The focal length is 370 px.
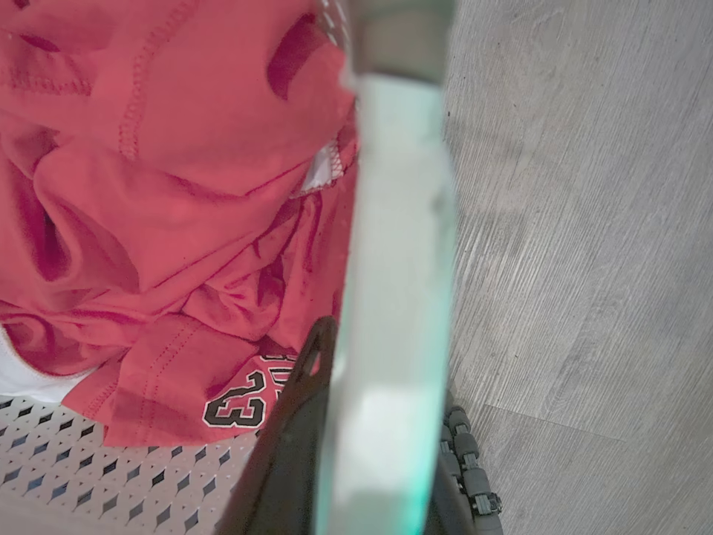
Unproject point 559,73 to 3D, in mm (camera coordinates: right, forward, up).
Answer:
(211, 380, 201)

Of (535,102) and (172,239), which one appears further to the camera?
(535,102)

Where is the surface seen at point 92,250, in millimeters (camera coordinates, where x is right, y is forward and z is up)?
(-107, 142, 7)

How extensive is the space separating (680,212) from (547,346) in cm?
20.6

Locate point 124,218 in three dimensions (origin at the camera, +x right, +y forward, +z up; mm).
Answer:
(-88, 133, 19)

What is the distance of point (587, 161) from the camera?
39.5cm

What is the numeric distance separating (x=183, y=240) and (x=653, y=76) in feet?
1.598

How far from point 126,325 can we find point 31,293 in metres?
0.040

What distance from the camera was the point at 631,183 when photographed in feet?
1.307

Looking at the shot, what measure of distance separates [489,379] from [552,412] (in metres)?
0.089

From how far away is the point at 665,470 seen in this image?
1.499 feet

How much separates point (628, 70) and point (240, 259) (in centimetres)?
45.0

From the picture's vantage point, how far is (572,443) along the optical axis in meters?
0.456

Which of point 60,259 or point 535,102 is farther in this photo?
point 535,102

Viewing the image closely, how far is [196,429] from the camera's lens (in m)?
0.173

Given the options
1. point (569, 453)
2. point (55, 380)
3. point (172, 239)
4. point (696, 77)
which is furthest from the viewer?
point (569, 453)

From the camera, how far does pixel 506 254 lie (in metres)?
0.413

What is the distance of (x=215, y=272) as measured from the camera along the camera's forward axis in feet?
0.508

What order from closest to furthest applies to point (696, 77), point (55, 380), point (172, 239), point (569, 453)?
1. point (172, 239)
2. point (55, 380)
3. point (696, 77)
4. point (569, 453)

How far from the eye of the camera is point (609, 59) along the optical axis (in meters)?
0.377

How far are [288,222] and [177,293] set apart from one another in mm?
59

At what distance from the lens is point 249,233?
0.145 metres
